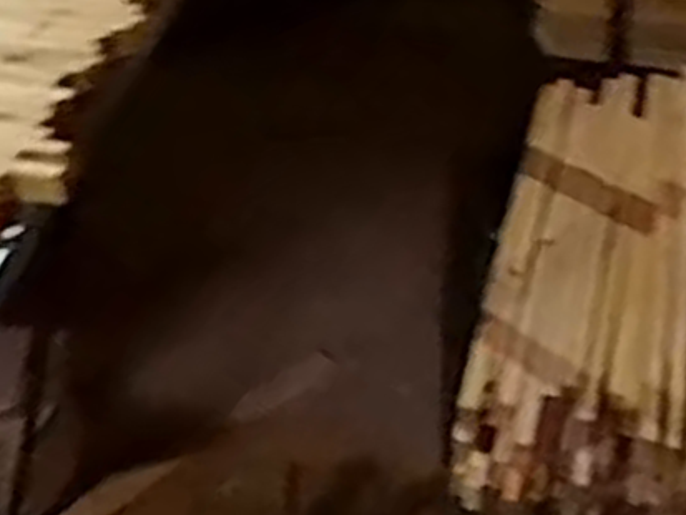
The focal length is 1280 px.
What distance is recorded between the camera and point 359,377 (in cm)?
175.2

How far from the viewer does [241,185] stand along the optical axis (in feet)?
7.218

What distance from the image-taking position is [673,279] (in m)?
1.242

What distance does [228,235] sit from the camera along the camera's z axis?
2221 mm

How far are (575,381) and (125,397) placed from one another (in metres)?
1.178

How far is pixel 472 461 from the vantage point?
3.875ft

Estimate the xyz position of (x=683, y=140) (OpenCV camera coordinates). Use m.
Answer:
(0.349, -0.122, 1.329)

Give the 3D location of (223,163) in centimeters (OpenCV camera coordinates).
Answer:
(-20.6, -16.2, 217.6)

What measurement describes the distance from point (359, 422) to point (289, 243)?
59.5 cm

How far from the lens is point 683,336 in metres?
1.191

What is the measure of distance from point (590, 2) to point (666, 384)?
664mm

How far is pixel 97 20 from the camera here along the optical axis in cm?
138.7

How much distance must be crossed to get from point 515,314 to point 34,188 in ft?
1.560

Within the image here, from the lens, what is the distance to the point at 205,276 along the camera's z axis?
2.225 meters

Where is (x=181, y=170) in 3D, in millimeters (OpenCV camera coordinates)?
(-277, -150, 2170)

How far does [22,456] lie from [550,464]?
57.2 cm

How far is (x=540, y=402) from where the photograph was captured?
1.166 m

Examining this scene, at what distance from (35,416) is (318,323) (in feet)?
3.052
